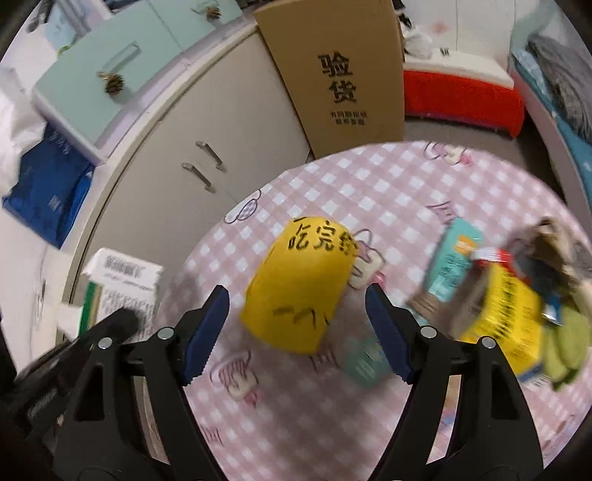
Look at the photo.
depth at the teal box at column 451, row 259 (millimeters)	137
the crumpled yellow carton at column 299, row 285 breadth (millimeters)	62
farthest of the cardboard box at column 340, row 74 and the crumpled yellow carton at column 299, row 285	cardboard box
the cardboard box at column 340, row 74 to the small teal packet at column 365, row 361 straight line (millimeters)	824
